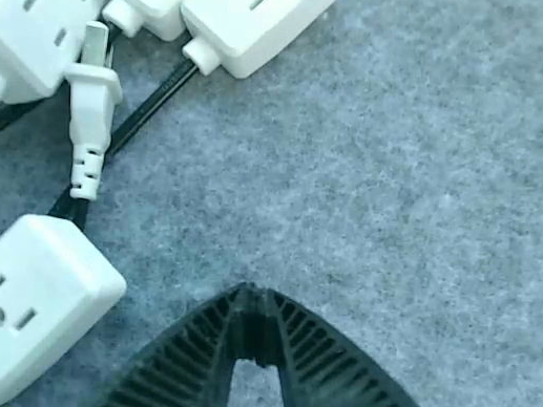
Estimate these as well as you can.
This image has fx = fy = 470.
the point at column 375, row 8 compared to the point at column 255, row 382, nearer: The point at column 255, row 382.
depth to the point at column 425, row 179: 15.2 centimeters.
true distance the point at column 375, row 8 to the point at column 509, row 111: 5.8 centimeters.
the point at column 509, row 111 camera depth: 15.6 centimeters.
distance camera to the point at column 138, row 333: 14.6 centimeters.
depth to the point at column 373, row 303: 14.5 centimeters.
